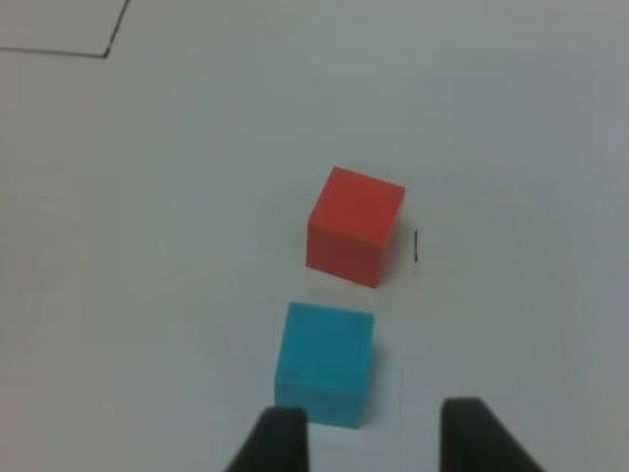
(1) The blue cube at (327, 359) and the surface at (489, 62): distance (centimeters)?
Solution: They're about 27.9 cm apart.
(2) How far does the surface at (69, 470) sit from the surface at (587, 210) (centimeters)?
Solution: They're about 30.9 cm apart.
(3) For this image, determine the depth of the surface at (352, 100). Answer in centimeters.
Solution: Its depth is about 51.6 cm.
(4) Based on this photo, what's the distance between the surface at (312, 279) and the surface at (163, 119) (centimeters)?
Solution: They're about 14.7 cm apart.
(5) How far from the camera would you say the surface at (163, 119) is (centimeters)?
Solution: The depth is 49.7 cm.
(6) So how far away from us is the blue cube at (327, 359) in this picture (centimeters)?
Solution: I'd estimate 35.9 cm.
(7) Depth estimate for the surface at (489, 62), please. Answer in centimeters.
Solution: About 54.7 cm.
